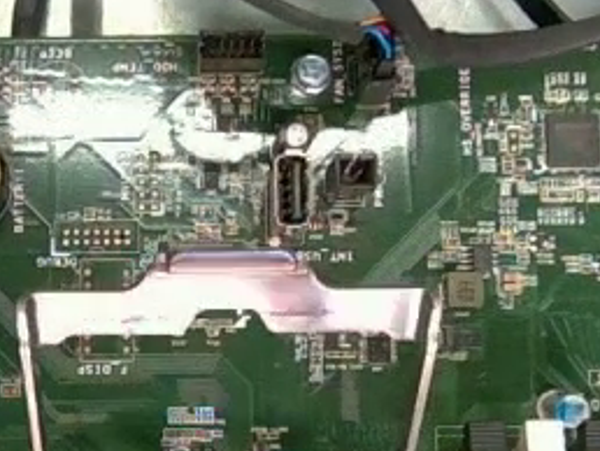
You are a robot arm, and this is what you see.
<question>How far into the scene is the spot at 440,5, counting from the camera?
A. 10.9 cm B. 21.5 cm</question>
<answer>B.</answer>
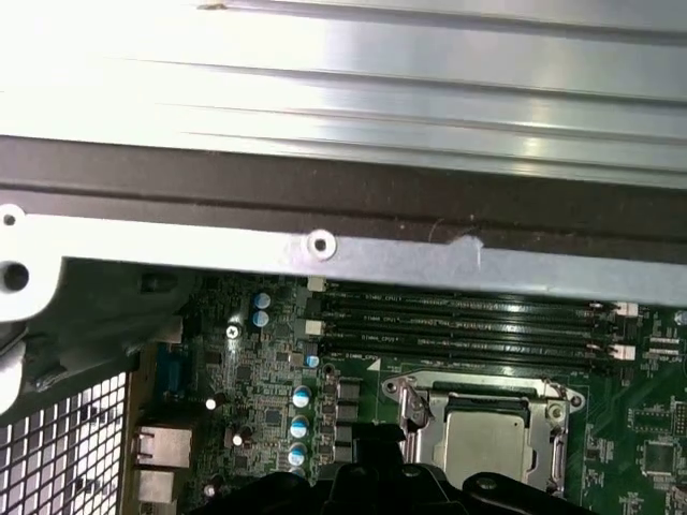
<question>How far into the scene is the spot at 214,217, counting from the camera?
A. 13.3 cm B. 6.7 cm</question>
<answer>B.</answer>
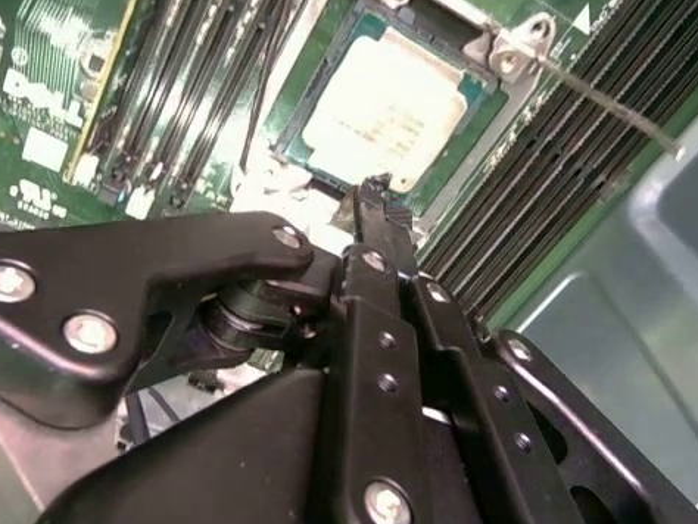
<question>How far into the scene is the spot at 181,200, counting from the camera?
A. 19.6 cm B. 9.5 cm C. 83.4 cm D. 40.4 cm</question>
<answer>A.</answer>
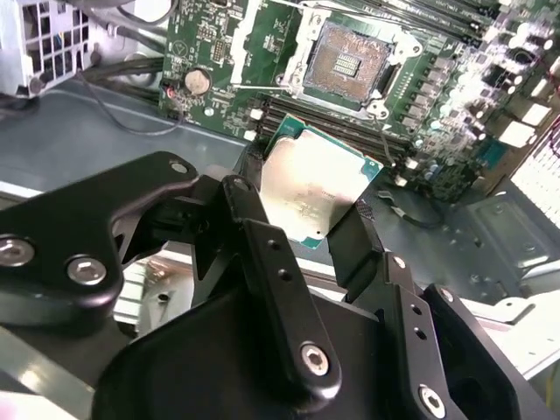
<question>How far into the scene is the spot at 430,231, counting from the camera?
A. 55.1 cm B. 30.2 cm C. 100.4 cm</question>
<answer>B.</answer>
